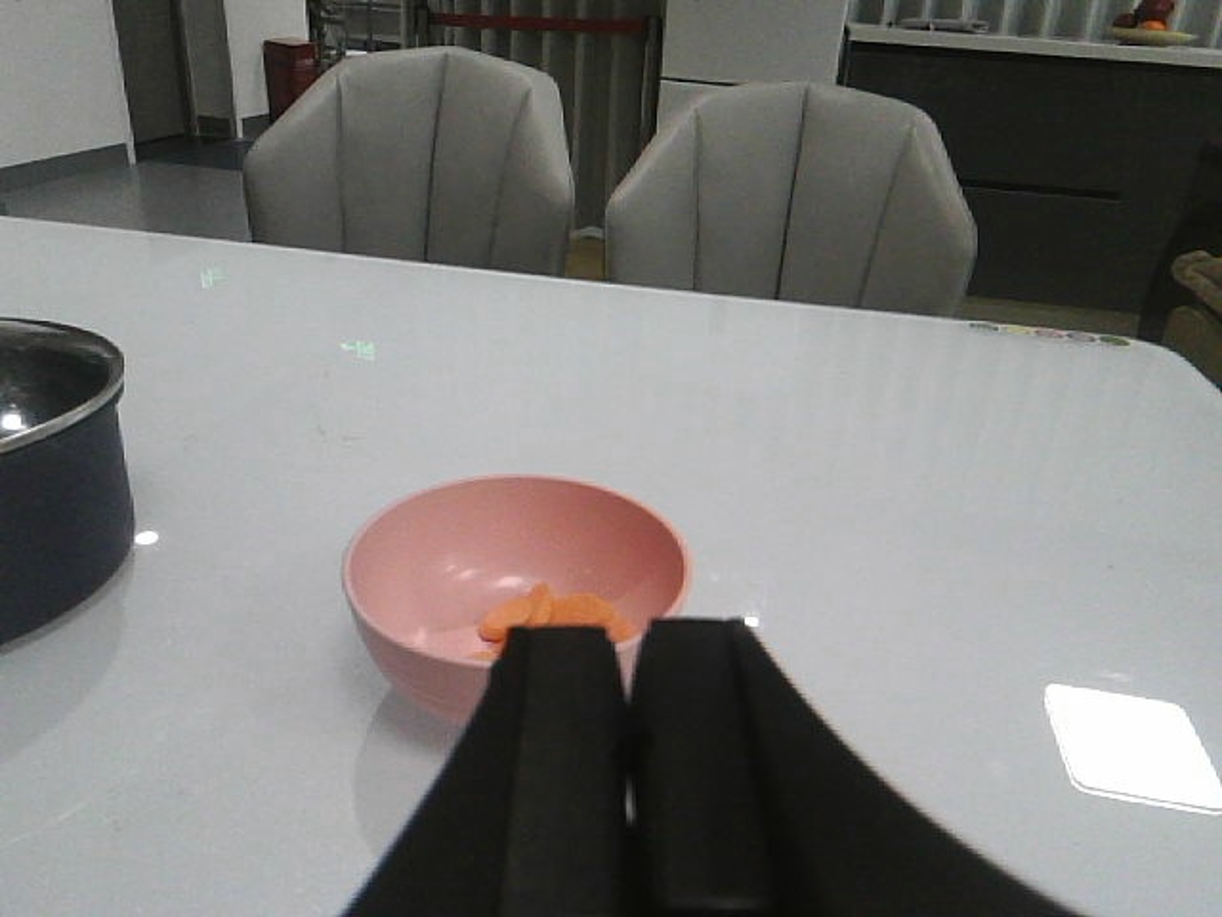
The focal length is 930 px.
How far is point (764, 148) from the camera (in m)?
1.30
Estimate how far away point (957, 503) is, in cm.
55.5
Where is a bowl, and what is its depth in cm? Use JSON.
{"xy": [455, 549], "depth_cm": 42.9}
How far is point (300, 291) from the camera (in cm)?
85.6
